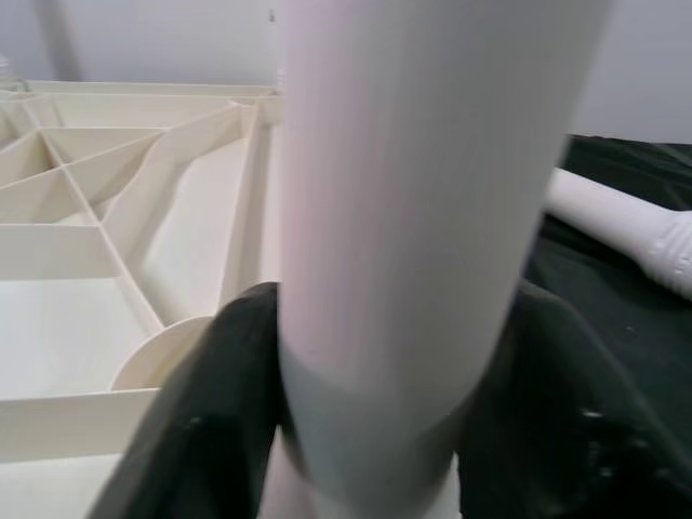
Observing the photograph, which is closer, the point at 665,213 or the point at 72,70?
the point at 665,213

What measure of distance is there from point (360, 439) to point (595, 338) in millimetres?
37

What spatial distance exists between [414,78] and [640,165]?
499 mm

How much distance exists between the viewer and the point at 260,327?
0.209 feet

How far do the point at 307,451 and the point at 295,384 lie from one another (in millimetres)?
12

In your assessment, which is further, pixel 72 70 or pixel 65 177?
pixel 72 70

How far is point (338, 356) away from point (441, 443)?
2.3 cm

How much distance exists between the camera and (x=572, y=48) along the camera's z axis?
0.054 metres

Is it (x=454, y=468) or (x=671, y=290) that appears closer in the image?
(x=454, y=468)

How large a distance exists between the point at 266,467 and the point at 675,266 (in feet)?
0.800

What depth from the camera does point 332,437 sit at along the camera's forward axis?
64mm

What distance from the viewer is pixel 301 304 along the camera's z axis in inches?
2.35

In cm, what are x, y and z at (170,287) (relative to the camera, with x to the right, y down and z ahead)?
(-9.2, 1.9, 22.8)

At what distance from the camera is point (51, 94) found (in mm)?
450

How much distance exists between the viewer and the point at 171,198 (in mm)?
328

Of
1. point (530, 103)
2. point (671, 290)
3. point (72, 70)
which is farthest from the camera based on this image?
point (72, 70)

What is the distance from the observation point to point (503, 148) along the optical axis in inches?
2.23

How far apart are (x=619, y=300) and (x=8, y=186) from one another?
0.383m

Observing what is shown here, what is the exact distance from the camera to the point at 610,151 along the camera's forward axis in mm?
468

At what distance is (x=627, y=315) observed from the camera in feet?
0.787

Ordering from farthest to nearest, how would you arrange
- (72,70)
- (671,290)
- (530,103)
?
1. (72,70)
2. (671,290)
3. (530,103)

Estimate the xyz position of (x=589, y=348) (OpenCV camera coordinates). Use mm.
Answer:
(34, 14, 60)

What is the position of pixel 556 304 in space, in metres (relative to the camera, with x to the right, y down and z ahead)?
(0.032, 0.008, 0.066)
